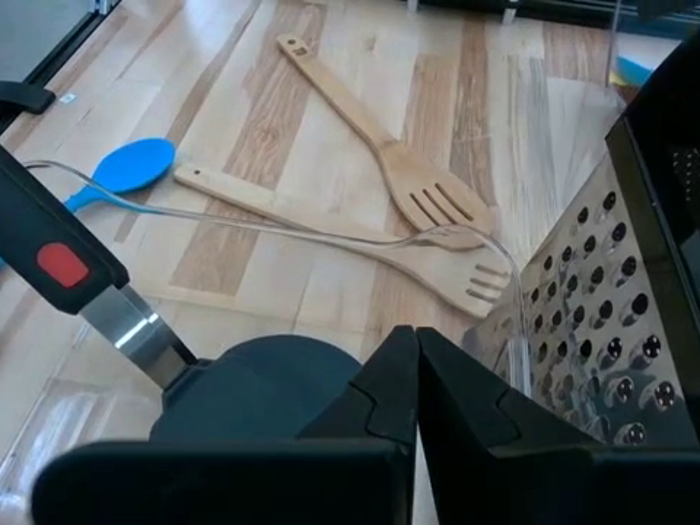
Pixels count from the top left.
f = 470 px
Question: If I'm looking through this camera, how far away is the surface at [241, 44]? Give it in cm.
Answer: It's about 47.4 centimeters away.

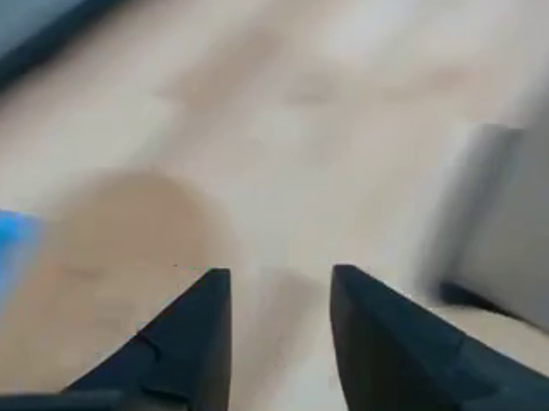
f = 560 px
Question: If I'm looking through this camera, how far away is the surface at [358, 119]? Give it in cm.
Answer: It's about 33.7 centimeters away.

